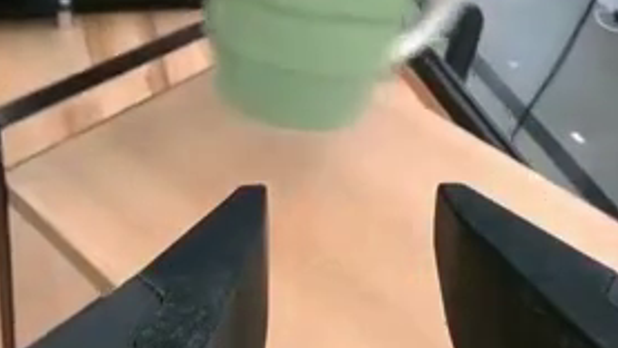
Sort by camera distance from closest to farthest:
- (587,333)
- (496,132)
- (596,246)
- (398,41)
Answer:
(587,333)
(398,41)
(596,246)
(496,132)

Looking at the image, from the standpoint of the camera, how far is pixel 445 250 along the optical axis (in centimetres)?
10.4

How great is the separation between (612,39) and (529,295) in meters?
2.866

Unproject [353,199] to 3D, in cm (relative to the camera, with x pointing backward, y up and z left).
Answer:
(-33.8, -1.1, -2.0)

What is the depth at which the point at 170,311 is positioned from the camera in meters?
0.068

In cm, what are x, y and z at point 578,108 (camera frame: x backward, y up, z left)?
(-229.2, 21.1, -85.4)

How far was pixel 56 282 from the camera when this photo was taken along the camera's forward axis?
0.383 meters

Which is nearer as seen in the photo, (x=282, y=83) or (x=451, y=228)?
(x=451, y=228)

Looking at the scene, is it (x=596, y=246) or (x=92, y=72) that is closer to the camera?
(x=92, y=72)

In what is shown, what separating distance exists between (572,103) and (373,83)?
215.3 cm

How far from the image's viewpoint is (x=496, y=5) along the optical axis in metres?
2.693

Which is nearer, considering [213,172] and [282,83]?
[282,83]

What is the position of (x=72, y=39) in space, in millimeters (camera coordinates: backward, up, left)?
(-632, 121, 212)

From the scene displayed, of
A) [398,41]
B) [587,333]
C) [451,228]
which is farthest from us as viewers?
[398,41]

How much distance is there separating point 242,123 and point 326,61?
8.2 cm

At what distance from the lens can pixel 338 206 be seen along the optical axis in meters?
0.332

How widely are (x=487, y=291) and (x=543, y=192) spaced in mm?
290

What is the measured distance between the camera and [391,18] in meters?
0.293

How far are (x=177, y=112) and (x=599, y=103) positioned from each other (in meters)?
2.223

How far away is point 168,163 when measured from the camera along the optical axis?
0.331 meters

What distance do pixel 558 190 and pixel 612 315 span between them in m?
0.311

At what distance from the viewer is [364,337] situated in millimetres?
287

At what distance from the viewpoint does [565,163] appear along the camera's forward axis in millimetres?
2071
